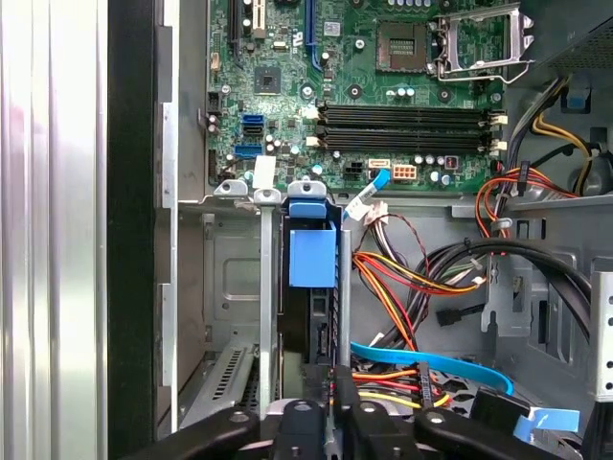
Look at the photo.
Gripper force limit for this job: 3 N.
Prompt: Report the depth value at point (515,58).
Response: 29.5 cm

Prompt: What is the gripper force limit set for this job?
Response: The gripper force limit is 3 N.

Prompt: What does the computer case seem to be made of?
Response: It seems to be made of grey sheet metal.

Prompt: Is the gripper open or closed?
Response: Closed, or nearly so

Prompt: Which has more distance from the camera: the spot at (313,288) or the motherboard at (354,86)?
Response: the motherboard

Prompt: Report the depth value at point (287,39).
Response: 31.2 cm

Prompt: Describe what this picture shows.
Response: A dark gripper reaches into an open computer case containing a green circuit board, bundles of colored wires and blue plastic parts.

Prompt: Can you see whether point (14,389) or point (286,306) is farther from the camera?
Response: point (14,389)

